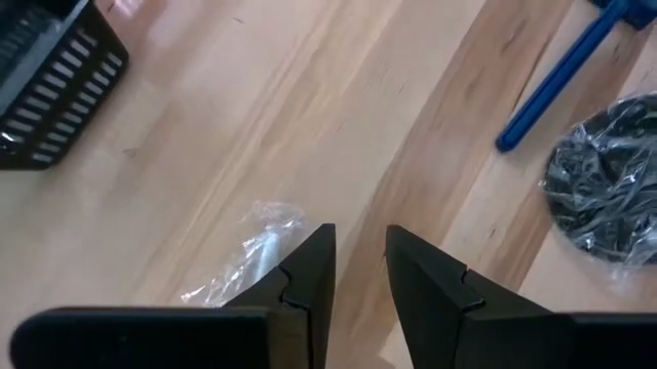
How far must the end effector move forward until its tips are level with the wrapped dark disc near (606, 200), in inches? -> 1.9 in.
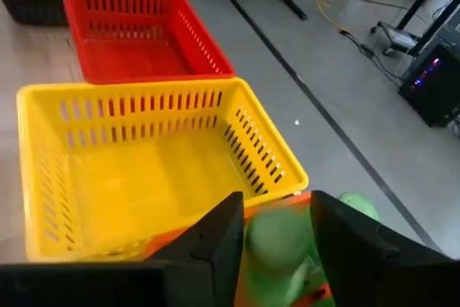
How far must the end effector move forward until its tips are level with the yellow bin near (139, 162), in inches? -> 4.1 in.
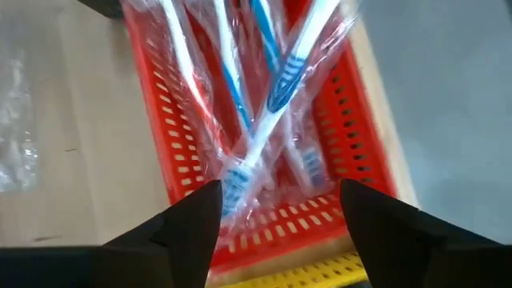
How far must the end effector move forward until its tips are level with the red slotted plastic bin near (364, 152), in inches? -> 1.5 in.
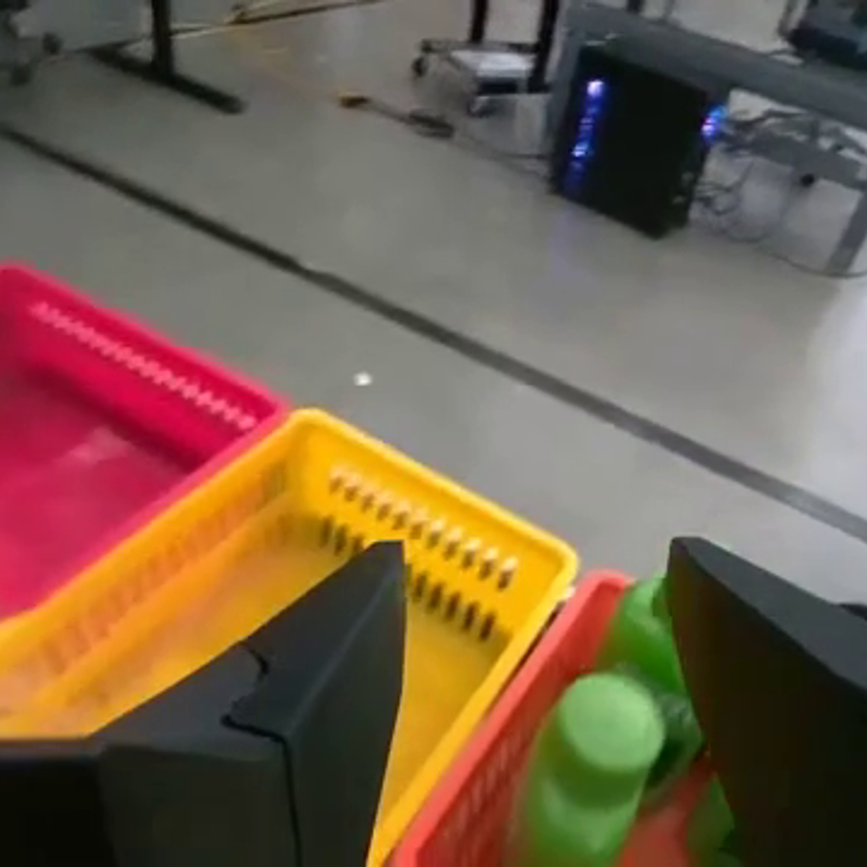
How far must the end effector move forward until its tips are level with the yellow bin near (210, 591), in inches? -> 5.0 in.
